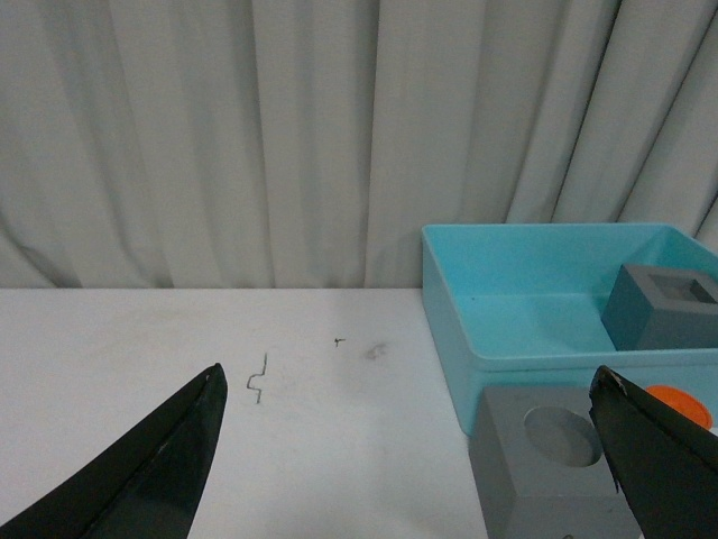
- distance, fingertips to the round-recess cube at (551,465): 23.7 cm
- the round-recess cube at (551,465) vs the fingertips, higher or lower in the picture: lower
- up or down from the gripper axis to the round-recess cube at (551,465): down
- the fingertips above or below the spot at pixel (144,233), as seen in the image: below
